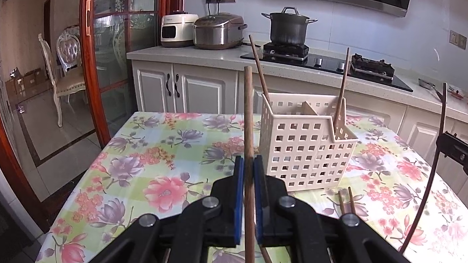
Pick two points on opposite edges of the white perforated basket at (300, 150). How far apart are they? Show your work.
Real span: about 16.0 cm
Edges: (306, 189), (310, 94)
Span in the image = sqrt((310 - 306)^2 + (189 - 94)^2) = 95 px
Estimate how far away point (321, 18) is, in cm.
116.2
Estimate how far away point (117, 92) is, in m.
1.282
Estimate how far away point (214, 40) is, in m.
1.087
